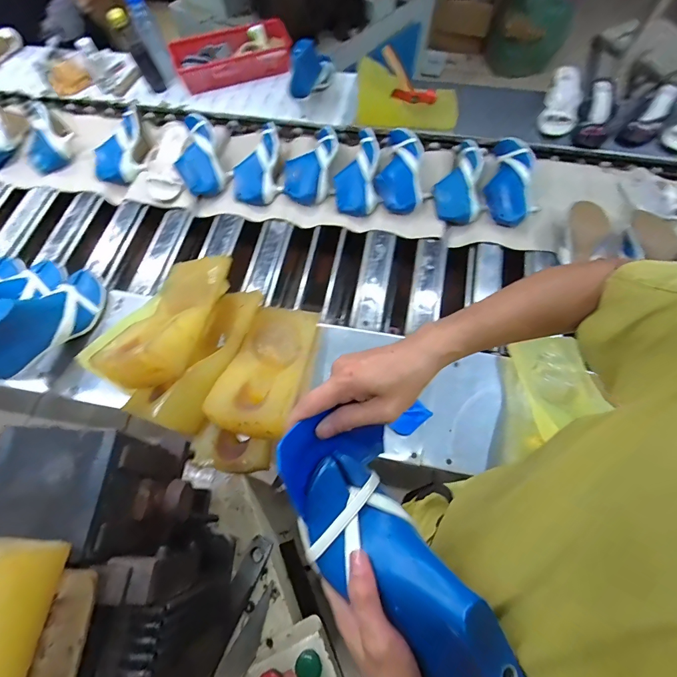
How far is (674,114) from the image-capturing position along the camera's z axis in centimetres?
89.7

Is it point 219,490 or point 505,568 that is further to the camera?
point 219,490

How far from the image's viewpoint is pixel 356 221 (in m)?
0.951

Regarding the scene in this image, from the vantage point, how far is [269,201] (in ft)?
3.122

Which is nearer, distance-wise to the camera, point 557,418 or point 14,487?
point 14,487

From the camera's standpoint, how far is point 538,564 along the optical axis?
1.005 ft

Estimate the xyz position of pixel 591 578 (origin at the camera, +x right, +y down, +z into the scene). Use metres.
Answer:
(0.167, 0.158, 0.252)

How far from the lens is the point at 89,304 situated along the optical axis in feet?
2.561

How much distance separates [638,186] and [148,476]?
3.739 ft

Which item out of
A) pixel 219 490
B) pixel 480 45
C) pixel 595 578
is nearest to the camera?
pixel 595 578

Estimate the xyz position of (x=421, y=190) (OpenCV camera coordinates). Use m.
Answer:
(0.202, -0.361, 0.927)

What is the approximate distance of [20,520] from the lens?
35.3 centimetres

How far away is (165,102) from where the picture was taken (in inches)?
42.09

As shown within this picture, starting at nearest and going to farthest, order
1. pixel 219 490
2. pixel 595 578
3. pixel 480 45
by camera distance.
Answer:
pixel 595 578 → pixel 219 490 → pixel 480 45

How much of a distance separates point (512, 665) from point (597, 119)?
4.073ft

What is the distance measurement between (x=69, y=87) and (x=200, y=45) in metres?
0.387

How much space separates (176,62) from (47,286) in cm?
71.4

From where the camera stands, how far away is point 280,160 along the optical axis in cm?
97.3

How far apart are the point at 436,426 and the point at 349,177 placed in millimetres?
614

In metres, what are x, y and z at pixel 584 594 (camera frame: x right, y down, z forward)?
(0.163, 0.169, 0.252)

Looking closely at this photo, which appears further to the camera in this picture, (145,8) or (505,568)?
(145,8)

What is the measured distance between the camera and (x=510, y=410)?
2.414ft

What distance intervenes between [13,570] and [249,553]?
471 mm
